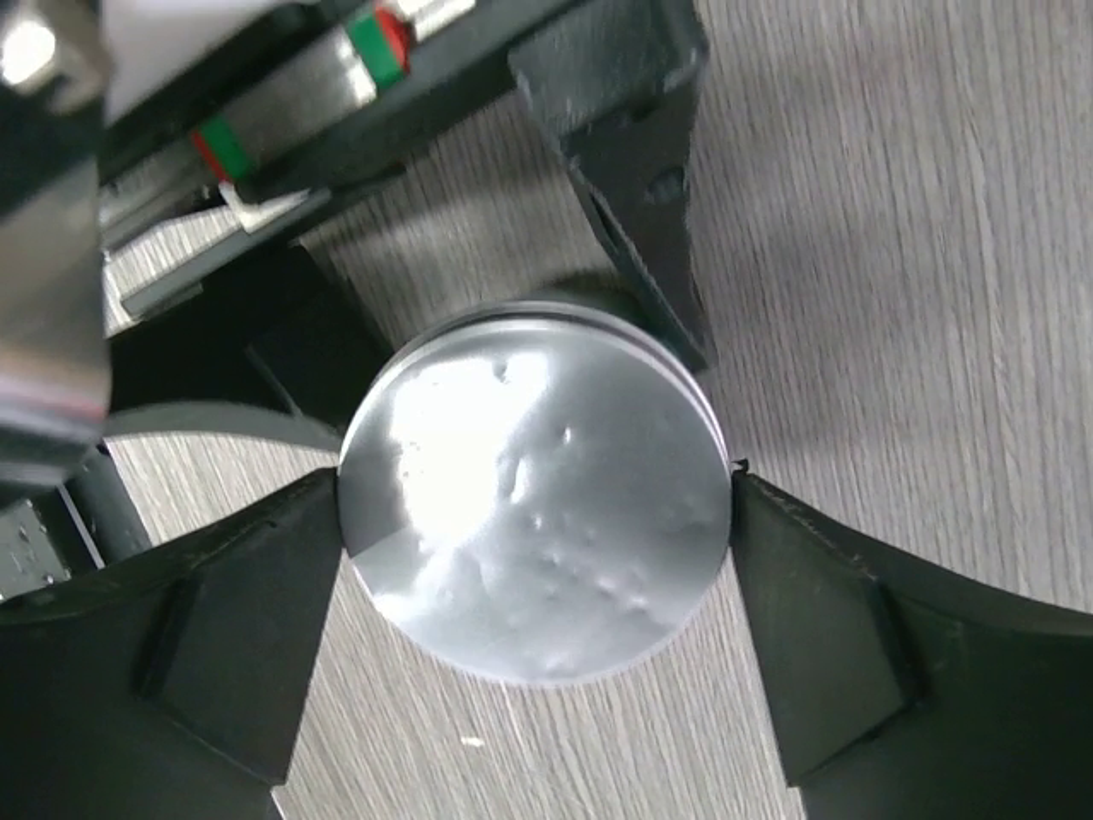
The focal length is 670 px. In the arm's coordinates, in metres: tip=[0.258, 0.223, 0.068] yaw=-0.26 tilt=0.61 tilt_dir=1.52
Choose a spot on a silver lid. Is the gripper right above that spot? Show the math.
Silver lid: at (533, 474)
Going straight down, the gripper lands at: (536, 490)
Offset right in the picture ≈ 0.002 m
Offset up in the picture ≈ 0.010 m
Picture right, in the arm's axes = (cos(yaw), sin(yaw)) = (cos(-0.26), sin(-0.26)) = (0.966, -0.257)
Picture up, in the arm's axes = (-sin(yaw), cos(yaw)) = (0.257, 0.966)
Move = offset right × picture right + offset up × picture up = 0.002 × (0.966, -0.257) + 0.010 × (0.257, 0.966) = (0.005, 0.009) m
Goal = tip + move = (0.258, 0.223) + (0.005, 0.009) = (0.263, 0.232) m
Length of the move = √(0.005² + 0.009²) = 0.010 m
Lined up (within 0.02 m)? 0.010 < 0.02, so yes
